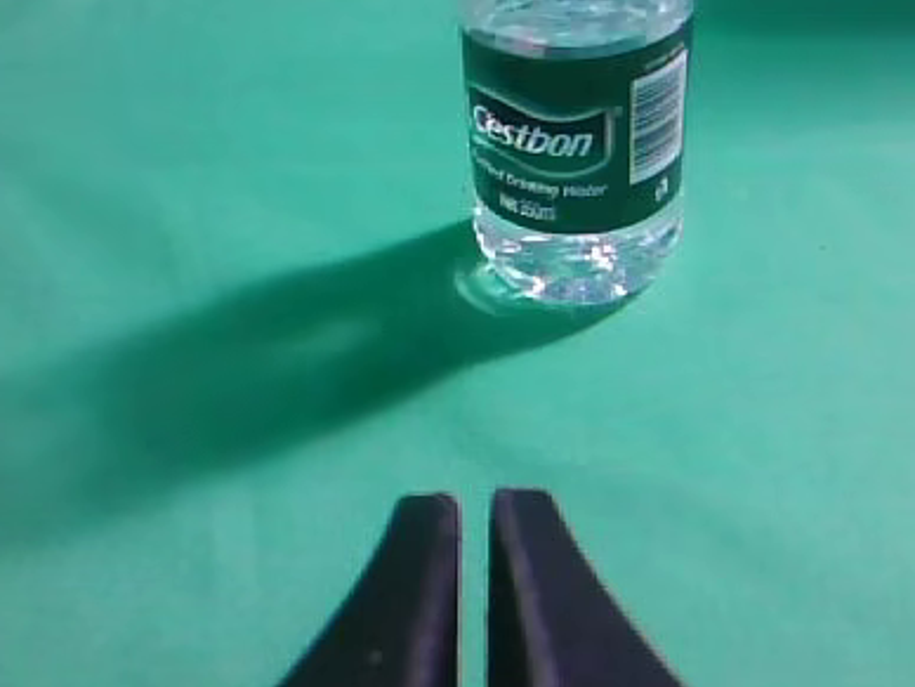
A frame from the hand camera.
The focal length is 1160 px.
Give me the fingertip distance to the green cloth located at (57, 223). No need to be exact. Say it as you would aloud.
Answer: Three hundred three millimetres.
